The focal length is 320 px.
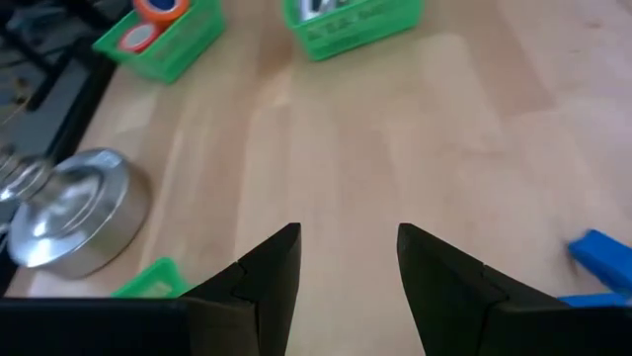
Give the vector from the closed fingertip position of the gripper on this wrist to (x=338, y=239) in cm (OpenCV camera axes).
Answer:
(0.5, 2.7, 14.3)

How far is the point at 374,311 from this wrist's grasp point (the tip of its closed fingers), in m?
0.13

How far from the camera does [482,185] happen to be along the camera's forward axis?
24.7 centimetres

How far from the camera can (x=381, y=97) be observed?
324mm

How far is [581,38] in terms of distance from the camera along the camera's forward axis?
0.980 ft

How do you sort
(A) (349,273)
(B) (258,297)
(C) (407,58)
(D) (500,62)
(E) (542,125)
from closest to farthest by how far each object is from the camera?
(B) (258,297)
(A) (349,273)
(E) (542,125)
(D) (500,62)
(C) (407,58)

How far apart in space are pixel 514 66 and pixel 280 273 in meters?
0.33

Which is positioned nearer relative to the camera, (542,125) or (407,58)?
(542,125)

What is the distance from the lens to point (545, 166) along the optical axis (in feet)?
0.79

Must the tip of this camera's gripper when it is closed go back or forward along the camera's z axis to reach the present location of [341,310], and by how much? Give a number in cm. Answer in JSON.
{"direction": "forward", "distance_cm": 11.4}

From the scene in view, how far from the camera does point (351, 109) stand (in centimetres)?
32.5

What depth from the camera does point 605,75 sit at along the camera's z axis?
0.887 feet

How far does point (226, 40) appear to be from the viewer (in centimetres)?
46.2

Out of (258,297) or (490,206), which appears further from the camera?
(490,206)

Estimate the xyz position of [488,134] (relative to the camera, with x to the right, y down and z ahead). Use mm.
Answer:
(143, -39, 269)

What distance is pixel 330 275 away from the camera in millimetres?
239

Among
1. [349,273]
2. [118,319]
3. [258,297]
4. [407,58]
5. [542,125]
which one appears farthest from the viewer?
[407,58]

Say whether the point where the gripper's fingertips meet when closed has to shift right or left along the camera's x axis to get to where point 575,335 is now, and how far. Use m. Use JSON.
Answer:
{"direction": "right", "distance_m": 0.022}

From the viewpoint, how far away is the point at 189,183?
32.7 cm

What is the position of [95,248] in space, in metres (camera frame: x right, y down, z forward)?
(-0.199, 0.060, 0.282)

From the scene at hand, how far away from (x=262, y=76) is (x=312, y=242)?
23.4 centimetres

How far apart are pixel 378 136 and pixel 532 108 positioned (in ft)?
0.43

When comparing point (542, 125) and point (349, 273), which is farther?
point (542, 125)

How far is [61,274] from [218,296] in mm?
318

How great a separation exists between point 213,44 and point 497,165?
16.09 inches

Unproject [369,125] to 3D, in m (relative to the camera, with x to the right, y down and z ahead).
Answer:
(0.049, -0.054, 0.308)

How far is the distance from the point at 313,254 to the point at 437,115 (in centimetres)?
16.9
